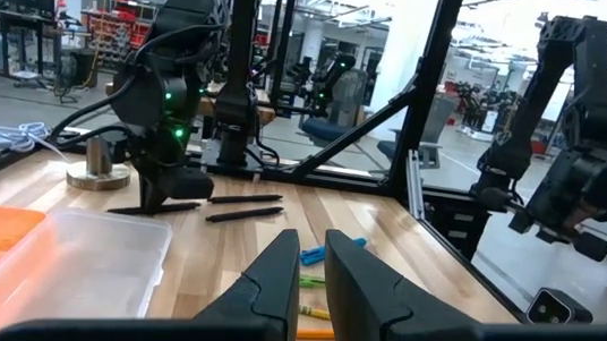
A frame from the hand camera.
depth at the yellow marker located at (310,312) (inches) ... 15.2
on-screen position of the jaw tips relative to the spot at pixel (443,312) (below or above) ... above
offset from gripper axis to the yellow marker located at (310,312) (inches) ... right 0.8; down 7.9
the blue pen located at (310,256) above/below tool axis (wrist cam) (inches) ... down 7.9
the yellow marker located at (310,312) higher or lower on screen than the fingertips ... lower
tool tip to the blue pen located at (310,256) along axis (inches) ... 13.1
